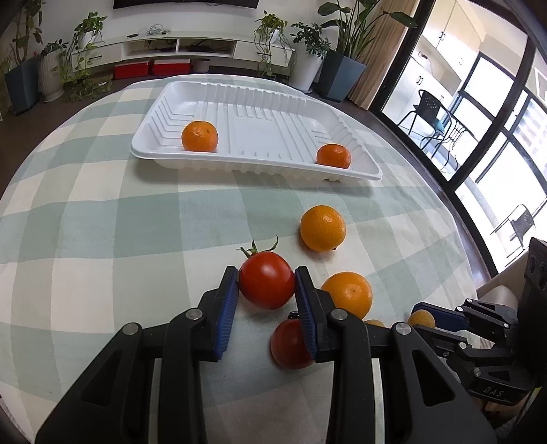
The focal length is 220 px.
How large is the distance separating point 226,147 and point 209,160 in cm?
6.7

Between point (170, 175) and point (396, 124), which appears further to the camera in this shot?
point (396, 124)

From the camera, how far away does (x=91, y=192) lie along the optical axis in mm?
144

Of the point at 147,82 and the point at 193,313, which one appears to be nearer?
the point at 193,313

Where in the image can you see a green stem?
(254, 249)

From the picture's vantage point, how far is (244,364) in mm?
112

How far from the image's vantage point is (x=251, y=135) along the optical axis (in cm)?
26.0

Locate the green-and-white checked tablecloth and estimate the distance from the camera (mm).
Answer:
[98, 239], 125 mm

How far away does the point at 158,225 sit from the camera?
0.496 feet

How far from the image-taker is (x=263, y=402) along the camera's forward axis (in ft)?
0.323

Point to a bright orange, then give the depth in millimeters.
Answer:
(347,294), 126 millimeters

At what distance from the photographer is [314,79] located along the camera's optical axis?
82.57 inches

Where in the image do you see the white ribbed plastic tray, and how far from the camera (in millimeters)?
[259, 100], 314 millimeters

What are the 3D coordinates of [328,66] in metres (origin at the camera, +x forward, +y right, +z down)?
(1.822, 0.608, -1.668)

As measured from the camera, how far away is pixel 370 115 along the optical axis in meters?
2.296

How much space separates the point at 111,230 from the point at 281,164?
15.8 cm

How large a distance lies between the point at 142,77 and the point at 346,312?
2.306m

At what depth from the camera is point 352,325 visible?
0.070 m

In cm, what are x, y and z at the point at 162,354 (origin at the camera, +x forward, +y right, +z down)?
(6.0, -4.0, 4.8)

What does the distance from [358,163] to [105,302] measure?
31.1 centimetres

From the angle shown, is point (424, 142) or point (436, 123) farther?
point (424, 142)
